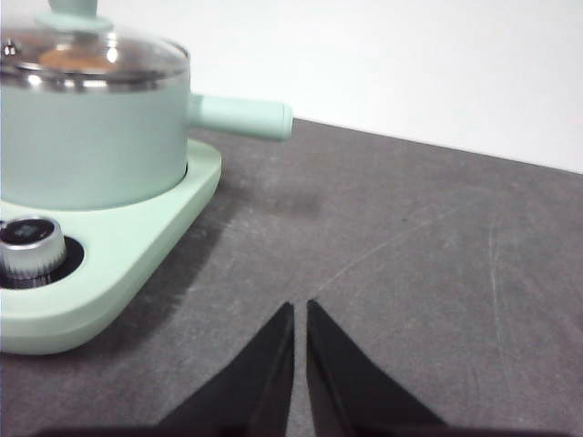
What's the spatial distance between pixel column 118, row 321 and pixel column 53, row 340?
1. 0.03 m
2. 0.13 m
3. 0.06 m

3

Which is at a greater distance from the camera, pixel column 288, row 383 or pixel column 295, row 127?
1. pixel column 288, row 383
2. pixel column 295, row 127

2

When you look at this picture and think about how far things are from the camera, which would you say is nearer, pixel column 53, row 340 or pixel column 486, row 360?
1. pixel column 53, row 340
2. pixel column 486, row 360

1

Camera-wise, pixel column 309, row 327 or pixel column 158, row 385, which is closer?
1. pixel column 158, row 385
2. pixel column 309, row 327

2

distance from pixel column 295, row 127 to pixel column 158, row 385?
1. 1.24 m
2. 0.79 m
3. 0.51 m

3

